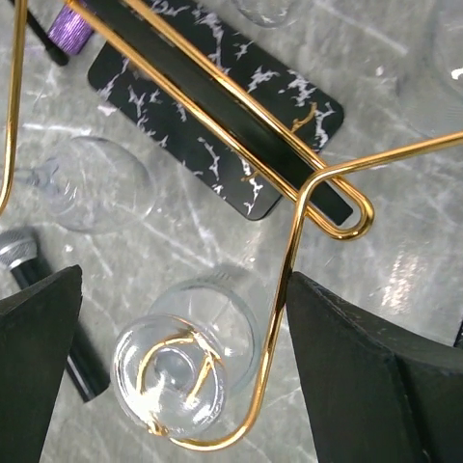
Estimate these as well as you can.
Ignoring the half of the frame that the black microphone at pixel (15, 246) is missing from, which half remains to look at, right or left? left
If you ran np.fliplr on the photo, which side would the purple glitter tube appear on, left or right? right
